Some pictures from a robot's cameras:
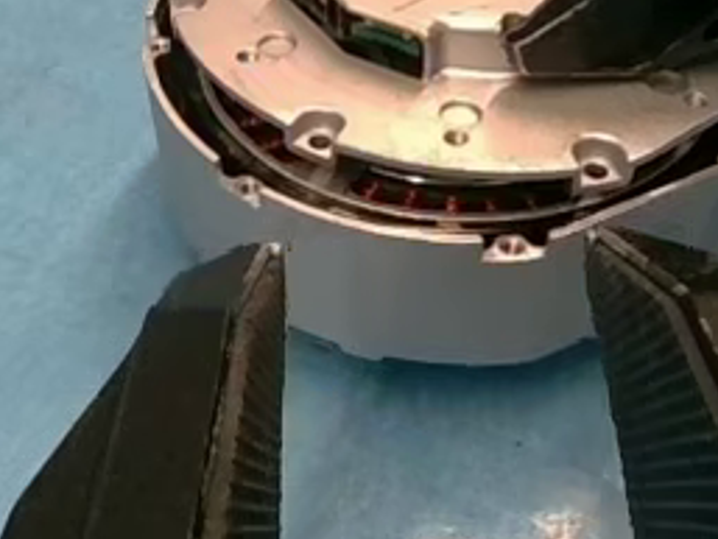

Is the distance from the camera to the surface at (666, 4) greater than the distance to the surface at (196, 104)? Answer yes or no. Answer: No
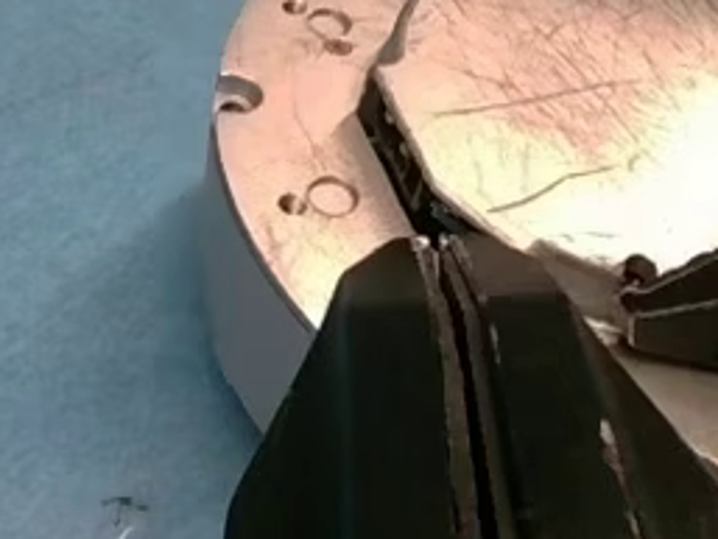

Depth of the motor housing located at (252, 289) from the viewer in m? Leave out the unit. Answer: 0.115
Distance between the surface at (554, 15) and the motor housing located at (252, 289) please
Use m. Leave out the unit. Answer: 0.052
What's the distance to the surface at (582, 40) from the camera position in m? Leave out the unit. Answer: 0.132
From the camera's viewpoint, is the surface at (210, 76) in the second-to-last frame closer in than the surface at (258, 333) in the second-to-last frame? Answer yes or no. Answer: No
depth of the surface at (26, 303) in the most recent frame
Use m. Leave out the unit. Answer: 0.142
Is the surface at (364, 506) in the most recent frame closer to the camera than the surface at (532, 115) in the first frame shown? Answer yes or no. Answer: Yes
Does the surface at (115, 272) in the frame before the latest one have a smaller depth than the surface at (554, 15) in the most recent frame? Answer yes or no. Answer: No
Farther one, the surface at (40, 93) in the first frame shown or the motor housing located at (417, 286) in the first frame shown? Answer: surface at (40, 93) in the first frame shown
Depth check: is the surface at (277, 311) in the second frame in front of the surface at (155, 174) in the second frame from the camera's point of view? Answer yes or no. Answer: Yes
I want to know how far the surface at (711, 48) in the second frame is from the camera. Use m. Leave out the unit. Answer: 0.134
